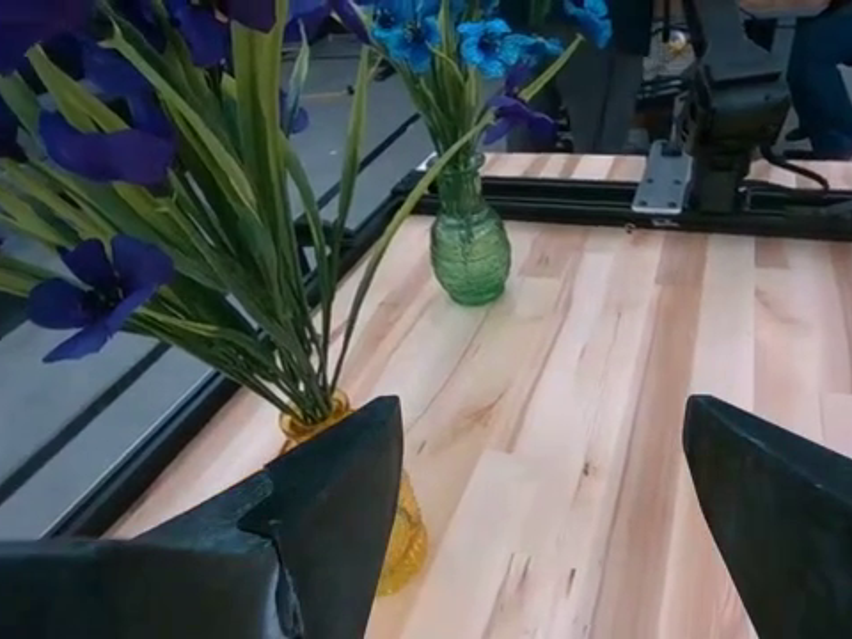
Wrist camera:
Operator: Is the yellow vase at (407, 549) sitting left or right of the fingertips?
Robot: My answer: left.
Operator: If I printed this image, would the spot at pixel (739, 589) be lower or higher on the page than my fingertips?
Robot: In the image, the spot at pixel (739, 589) appears lower than the fingertips.
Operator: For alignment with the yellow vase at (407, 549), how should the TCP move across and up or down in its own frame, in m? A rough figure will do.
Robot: You'd move 0.06 m left and 0.18 m down.
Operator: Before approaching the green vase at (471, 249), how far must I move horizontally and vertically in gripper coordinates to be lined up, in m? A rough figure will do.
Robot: Shift 0.03 m left and 0.06 m down.
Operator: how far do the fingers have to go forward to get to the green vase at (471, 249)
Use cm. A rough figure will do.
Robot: About 40 cm, forward only.
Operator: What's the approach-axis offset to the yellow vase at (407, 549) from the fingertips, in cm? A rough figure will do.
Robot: About 17 cm.
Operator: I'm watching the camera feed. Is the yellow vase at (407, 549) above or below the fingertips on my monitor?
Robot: In the camera image, the yellow vase at (407, 549) is below the fingertips.
